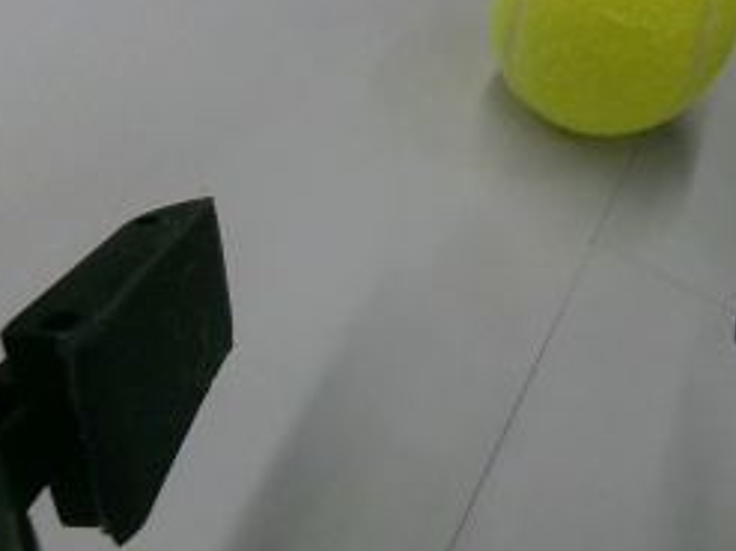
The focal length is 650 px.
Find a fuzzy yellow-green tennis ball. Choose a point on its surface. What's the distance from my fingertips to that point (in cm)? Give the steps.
Where the fingertips would meet: at (472, 264), depth ≈ 10.8 cm
Fuzzy yellow-green tennis ball: at (618, 4), depth ≈ 15.0 cm
Ahead = object depth - fingertip depth = 15.0 - 10.8 = 4.2 cm
Right of the fingertips ≈ 3.6 cm
Down from the fingertips ≈ -6.2 cm
Distance = √(ahead² + right² + down²) = √(4.2² + 3.6² + (-6.2)²) = 8.3 cm
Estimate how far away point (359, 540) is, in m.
0.129
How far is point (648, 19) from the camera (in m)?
0.150
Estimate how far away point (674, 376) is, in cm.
16.1
